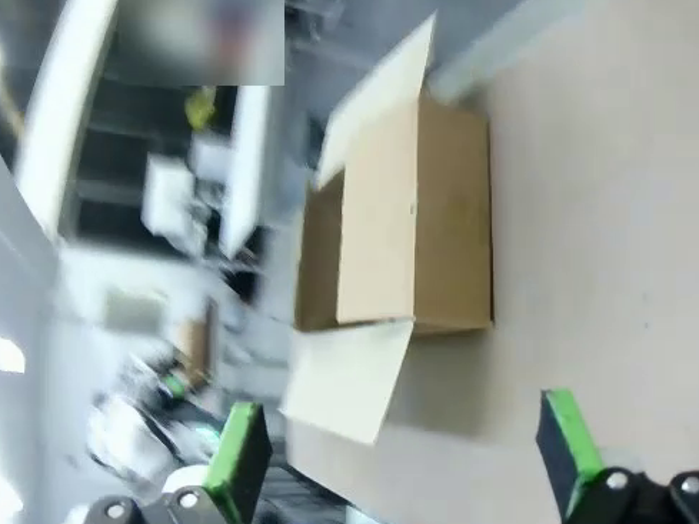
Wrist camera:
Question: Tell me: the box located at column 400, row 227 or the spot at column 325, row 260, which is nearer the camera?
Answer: box located at column 400, row 227

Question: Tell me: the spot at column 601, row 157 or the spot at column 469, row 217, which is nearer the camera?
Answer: spot at column 601, row 157

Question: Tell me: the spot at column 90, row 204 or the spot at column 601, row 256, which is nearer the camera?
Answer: spot at column 601, row 256

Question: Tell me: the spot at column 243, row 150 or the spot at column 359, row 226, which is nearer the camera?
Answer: spot at column 359, row 226

